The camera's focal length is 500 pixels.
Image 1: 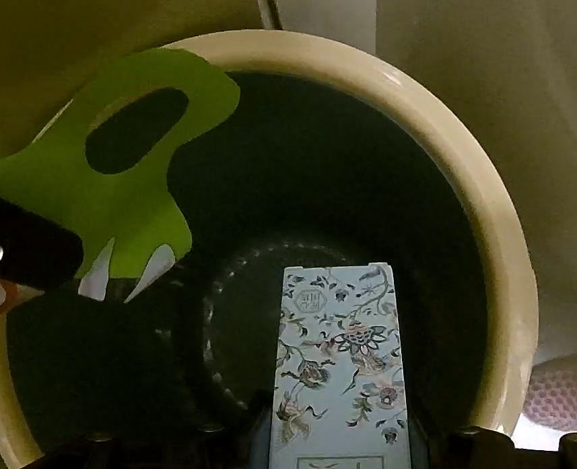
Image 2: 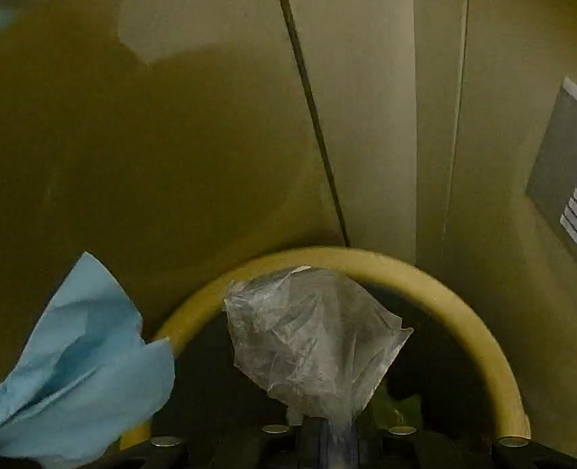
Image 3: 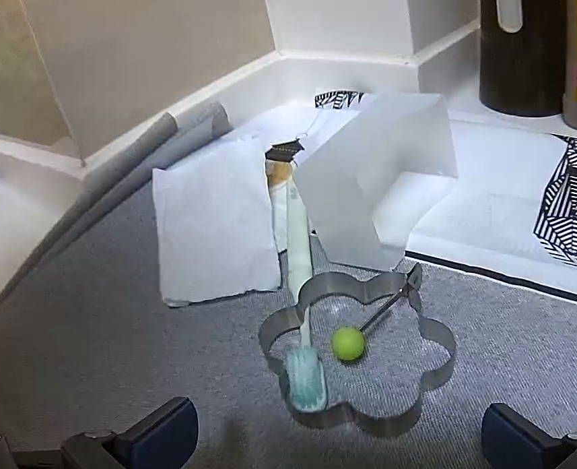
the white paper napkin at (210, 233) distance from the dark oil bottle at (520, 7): 0.27 m
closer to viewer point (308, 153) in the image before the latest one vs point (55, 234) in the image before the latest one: point (55, 234) in the image before the latest one
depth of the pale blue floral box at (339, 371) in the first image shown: 0.12 m
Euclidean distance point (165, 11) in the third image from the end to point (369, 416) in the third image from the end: 0.20 m
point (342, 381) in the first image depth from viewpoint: 0.12 m
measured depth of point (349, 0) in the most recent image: 0.39 m
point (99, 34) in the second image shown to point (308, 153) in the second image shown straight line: 0.16 m
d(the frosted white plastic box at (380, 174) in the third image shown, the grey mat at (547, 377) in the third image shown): 0.15 m
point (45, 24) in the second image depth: 0.17 m
